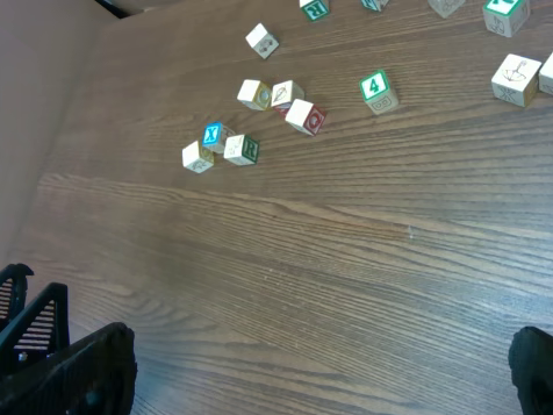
In the wrist camera view, aligning the jaws with the letter cube located at (503, 21) takes a move of 15.9 centimeters right and 8.4 centimeters up.
The letter cube located at (503, 21) appears at a camera distance of 35.0 centimeters.
